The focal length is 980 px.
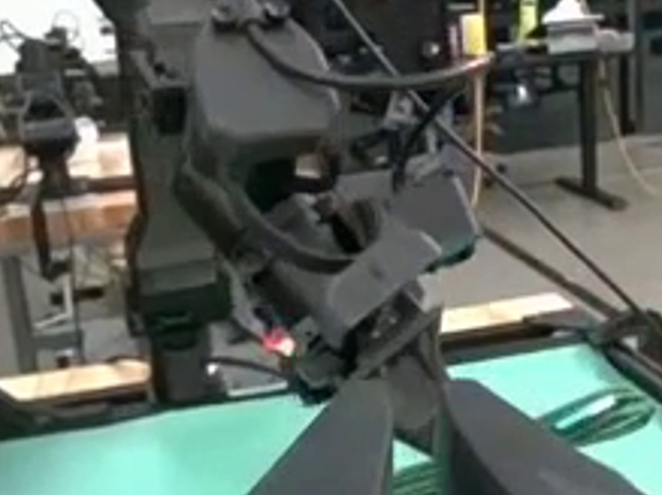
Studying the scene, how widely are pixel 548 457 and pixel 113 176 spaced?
5.376ft

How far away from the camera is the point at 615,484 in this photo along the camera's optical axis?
0.257 feet

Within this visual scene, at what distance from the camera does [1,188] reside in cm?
172.0

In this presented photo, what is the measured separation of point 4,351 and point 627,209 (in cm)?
286.3

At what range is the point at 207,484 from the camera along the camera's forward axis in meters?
0.671

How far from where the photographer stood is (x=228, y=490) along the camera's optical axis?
2.163 ft

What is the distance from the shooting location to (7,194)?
1.683 metres

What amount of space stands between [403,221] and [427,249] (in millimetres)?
17

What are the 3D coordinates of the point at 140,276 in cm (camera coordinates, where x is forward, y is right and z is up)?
(77.2, -14.9, -2.3)

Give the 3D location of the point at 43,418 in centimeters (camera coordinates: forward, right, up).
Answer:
(77.2, -22.6, -13.5)

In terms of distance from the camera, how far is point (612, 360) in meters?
0.800

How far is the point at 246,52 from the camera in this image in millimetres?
416

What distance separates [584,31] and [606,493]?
4301 millimetres

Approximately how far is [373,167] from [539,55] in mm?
3639

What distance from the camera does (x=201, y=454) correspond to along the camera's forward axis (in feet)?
2.348

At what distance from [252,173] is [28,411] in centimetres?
42.2

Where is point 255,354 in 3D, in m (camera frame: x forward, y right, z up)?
(0.840, -0.064, -0.092)

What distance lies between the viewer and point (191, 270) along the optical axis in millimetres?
783
